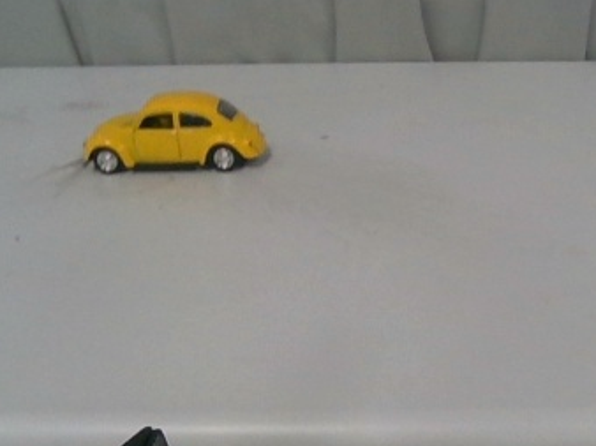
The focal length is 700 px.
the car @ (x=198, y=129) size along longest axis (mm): 115
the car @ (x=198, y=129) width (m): 0.049
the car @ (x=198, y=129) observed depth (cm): 47.5
